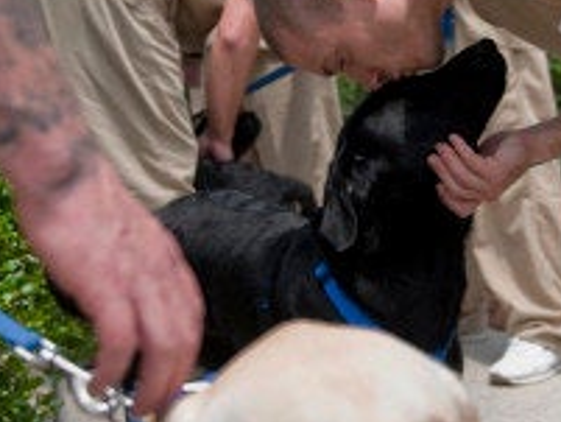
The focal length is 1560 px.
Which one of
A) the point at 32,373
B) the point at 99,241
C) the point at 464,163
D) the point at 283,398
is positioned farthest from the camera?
the point at 32,373

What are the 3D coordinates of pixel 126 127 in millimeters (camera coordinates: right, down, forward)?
(-437, -241, 4503)

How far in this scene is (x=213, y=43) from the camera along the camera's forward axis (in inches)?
175

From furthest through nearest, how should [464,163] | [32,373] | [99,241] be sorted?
[32,373], [464,163], [99,241]

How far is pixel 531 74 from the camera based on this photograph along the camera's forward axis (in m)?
5.28

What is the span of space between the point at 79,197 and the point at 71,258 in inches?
2.1

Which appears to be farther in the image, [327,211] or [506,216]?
[506,216]

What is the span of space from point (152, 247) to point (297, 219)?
7.80 feet

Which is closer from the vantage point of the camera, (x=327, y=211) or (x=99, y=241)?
(x=99, y=241)

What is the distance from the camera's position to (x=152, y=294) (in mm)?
1378

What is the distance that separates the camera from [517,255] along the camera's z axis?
534cm

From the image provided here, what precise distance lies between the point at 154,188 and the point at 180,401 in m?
2.64

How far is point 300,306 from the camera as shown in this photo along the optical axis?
11.3ft

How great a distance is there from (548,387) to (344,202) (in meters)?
2.12

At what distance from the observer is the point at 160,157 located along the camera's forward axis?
179 inches

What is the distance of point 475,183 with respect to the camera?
303cm

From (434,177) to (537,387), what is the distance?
2.14 m

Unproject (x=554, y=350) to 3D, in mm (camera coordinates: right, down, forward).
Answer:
(941, 482, 5330)

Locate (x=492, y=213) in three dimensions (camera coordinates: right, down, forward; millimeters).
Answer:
(738, 11, 5386)

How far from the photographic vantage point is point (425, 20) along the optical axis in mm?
3018

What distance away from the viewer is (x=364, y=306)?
3.34 metres

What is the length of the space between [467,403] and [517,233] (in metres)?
3.45

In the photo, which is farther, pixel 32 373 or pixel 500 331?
pixel 500 331
